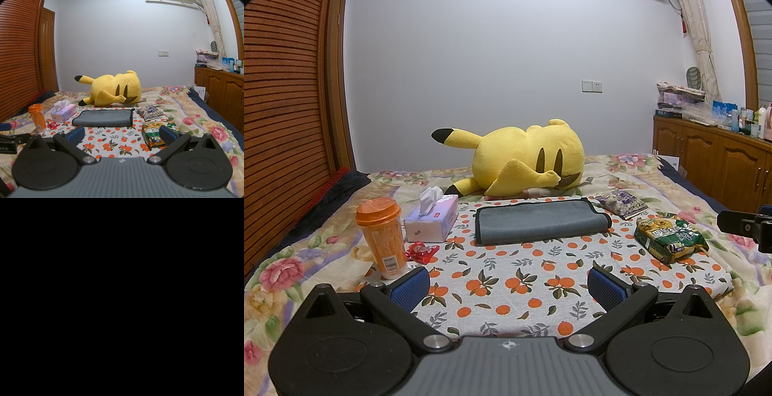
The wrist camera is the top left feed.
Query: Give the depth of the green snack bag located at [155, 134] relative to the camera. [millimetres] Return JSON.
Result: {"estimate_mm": 373}
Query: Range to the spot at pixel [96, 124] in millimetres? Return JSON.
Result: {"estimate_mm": 513}
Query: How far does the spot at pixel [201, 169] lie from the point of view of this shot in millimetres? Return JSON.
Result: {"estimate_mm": 38}
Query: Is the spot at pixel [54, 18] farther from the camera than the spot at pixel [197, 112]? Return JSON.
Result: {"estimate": true}
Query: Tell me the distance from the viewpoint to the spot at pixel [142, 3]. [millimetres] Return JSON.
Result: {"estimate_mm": 1394}
